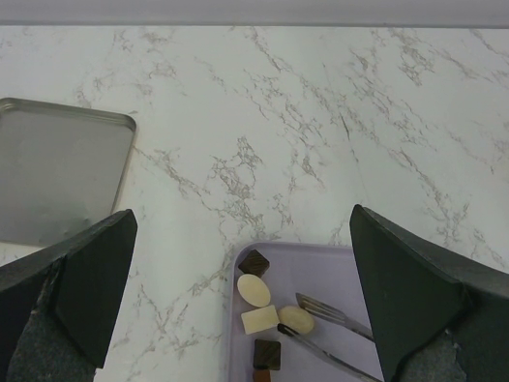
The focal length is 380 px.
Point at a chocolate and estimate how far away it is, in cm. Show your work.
Position in the image: (266, 351)
Edges: (254, 354), (280, 354)
Size in pixels = 280 - 254 = 26 px
Actual size ≈ 2.6 cm
Depth = focal length · actual size / size in pixels = 380 · 2.6 / 26 = 38.0 cm
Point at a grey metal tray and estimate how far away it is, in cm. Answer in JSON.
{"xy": [39, 172], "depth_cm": 45.1}
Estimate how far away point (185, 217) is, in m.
0.447
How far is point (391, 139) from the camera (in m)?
0.545
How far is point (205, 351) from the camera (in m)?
0.380
